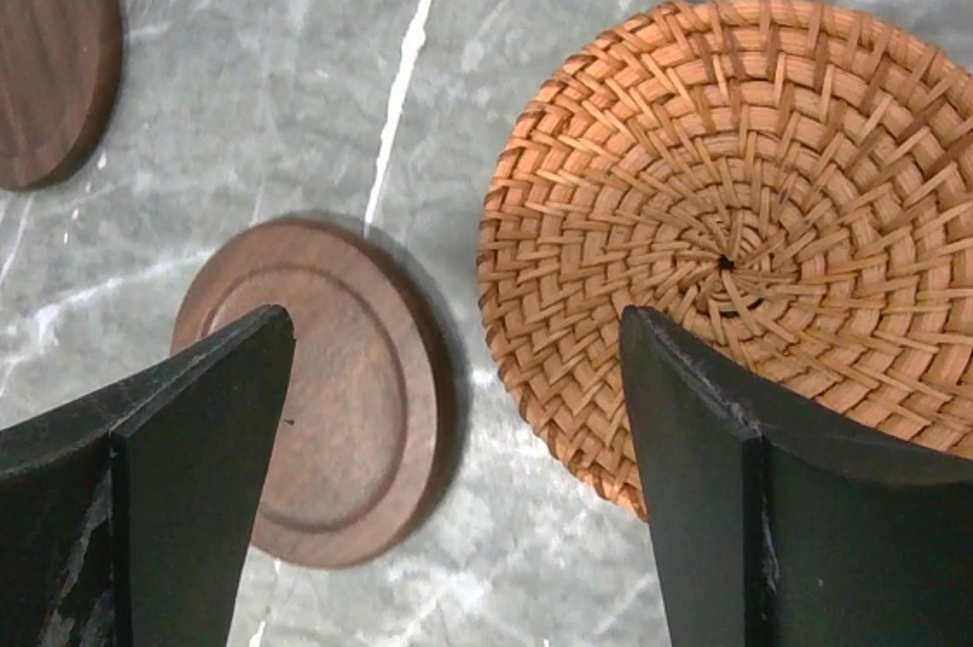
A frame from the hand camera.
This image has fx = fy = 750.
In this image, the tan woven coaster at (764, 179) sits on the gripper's right.
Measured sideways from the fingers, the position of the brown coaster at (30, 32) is 13.9 cm left.
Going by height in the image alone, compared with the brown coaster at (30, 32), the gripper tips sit lower.
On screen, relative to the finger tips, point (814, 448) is lower.
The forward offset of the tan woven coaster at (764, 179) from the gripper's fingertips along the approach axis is 1.7 cm.
